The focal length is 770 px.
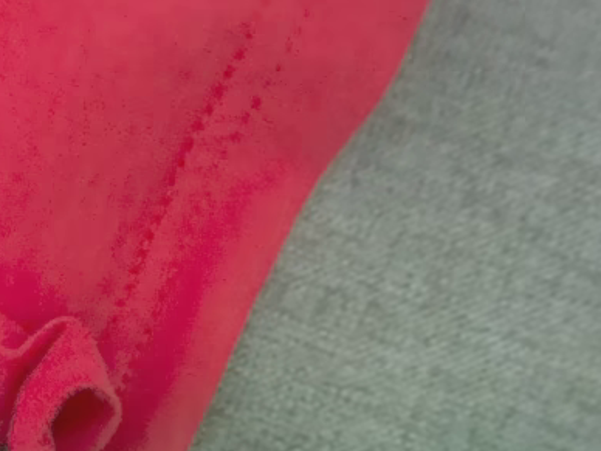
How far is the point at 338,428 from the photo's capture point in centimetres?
10.4

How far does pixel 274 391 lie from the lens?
0.103 meters

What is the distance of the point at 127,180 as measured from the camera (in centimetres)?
10.0

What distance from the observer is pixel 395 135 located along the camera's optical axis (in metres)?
0.114

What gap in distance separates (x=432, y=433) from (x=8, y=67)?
0.238 ft

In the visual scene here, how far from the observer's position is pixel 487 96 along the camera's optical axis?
0.388 feet

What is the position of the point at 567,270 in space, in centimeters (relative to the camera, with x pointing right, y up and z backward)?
(3.2, -0.6, -11.4)

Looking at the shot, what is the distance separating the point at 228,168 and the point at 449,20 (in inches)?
1.48

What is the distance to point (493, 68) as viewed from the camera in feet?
0.392

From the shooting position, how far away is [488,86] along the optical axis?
0.119 metres

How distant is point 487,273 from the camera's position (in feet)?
0.368

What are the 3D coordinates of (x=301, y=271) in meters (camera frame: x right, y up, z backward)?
(0.000, -0.006, -0.107)

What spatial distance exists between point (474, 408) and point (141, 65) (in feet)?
0.199

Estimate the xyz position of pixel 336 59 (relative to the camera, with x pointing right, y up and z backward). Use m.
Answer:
(0.004, 0.021, -0.111)

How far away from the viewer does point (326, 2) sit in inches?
4.38
